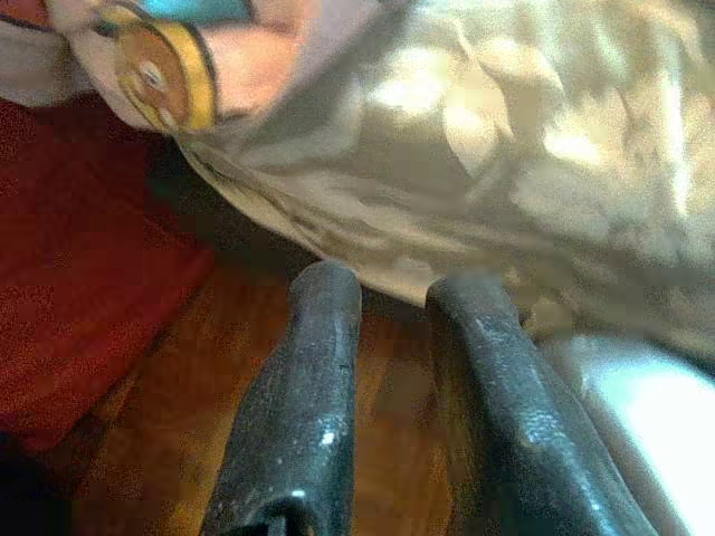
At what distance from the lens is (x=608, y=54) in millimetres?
185

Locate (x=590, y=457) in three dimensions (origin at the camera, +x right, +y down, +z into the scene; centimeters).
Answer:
(2.8, 2.3, 5.4)

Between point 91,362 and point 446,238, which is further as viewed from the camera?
point 91,362

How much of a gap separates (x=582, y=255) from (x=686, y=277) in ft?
0.17

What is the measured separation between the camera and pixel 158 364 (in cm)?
58.9

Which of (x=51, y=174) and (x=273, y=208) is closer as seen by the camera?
(x=273, y=208)

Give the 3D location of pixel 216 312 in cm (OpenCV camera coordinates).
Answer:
(-18.7, 5.8, 59.4)

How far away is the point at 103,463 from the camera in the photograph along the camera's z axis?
0.57 m

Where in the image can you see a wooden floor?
[169,448]

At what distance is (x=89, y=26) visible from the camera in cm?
20.7

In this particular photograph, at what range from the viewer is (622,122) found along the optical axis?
0.619ft

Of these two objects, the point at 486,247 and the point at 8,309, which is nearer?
the point at 486,247

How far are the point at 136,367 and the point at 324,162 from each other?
0.47 meters

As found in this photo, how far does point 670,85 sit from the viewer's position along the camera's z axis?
18.2 cm

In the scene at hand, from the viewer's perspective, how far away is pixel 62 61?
262 millimetres

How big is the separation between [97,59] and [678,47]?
0.855 feet

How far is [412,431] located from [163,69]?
0.47m

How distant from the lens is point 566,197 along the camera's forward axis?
8.30 inches
